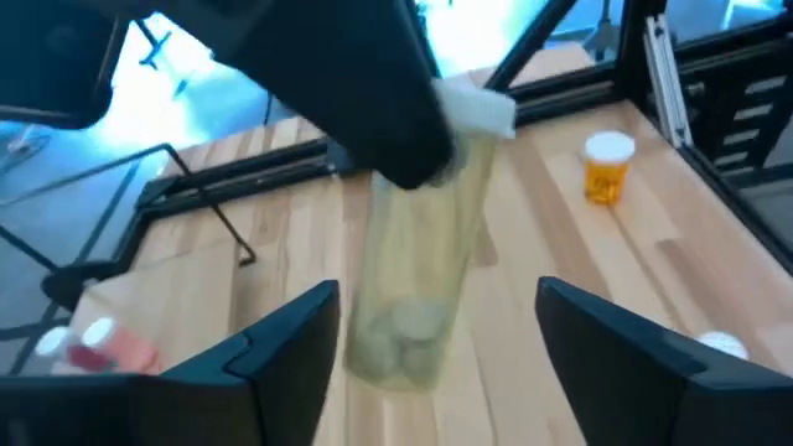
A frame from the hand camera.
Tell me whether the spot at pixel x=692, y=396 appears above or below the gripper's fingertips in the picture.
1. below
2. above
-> 1
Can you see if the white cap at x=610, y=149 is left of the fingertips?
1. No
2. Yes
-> 1
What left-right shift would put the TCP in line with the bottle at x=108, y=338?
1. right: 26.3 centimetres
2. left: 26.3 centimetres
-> 2
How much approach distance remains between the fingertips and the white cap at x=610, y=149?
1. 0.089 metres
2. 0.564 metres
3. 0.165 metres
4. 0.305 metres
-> 4
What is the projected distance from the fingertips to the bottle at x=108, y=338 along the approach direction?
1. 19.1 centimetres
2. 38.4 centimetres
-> 1
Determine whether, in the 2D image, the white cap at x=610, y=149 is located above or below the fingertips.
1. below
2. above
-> 2
